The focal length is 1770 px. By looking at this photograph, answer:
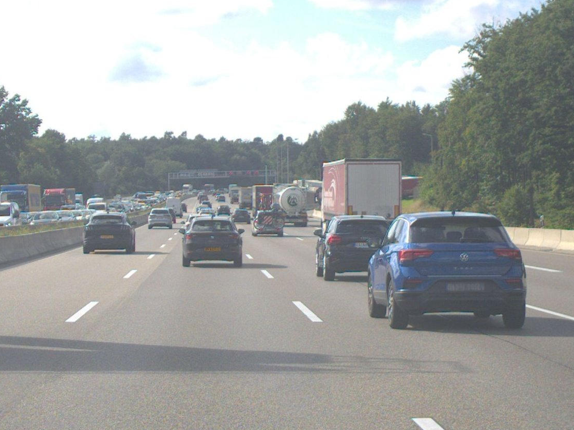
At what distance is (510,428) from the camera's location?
494 inches

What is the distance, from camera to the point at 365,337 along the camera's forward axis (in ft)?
71.6

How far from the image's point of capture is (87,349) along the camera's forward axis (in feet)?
64.7

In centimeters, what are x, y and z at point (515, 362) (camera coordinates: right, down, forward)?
(234, 150, 1827)

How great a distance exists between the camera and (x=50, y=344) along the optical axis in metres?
20.6

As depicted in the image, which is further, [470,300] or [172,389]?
[470,300]

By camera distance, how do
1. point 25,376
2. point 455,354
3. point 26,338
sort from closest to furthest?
1. point 25,376
2. point 455,354
3. point 26,338

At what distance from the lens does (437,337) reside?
21.8 meters

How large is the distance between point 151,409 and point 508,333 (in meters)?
9.78

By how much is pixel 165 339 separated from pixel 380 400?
720 cm

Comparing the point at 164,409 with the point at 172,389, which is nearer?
the point at 164,409

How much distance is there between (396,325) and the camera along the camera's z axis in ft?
79.2

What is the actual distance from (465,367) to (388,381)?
1.67m

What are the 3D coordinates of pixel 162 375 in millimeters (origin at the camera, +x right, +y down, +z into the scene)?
(-1178, 1512, 16740)

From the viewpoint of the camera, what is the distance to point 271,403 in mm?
14338

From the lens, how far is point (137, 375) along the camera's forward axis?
16801 mm

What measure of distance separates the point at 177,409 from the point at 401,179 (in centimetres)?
6536

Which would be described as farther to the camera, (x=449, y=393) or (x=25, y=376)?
(x=25, y=376)

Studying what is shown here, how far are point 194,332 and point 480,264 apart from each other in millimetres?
3873

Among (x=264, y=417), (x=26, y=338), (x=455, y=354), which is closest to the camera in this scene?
(x=264, y=417)

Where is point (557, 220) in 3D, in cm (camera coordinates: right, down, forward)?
(1136, 21, 7494)

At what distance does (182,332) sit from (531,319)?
14.6ft

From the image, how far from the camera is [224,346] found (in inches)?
801
